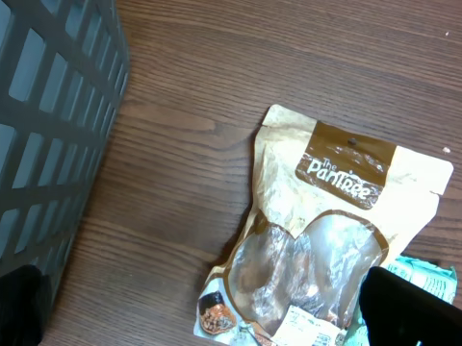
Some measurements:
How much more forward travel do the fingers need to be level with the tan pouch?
Around 17.1 cm
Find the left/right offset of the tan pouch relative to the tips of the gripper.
13.5 cm right
